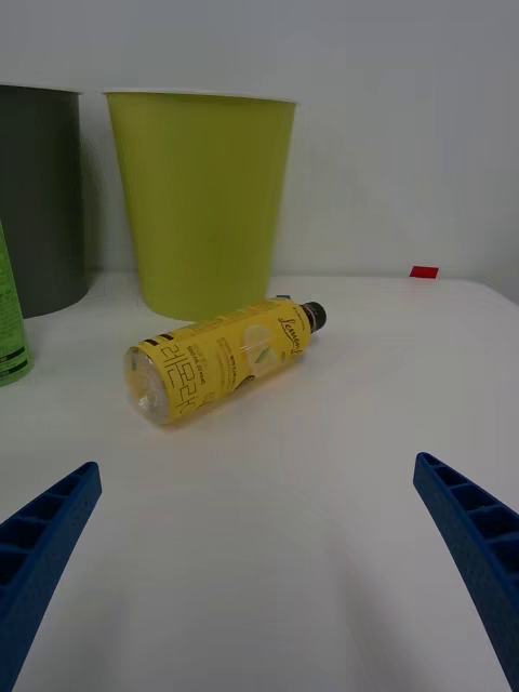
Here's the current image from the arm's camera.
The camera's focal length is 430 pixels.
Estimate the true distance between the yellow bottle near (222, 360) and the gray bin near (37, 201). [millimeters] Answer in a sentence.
In the real scene, the yellow bottle near (222, 360) and the gray bin near (37, 201) are separated by 276 millimeters, point to point.
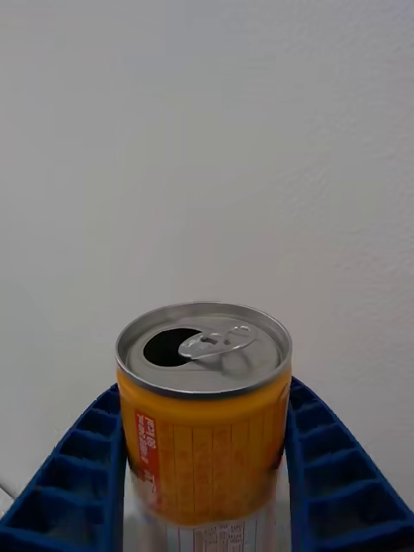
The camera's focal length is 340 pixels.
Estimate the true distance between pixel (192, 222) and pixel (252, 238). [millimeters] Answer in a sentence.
In the real scene, pixel (192, 222) and pixel (252, 238) are separated by 44 millimeters, point to point.
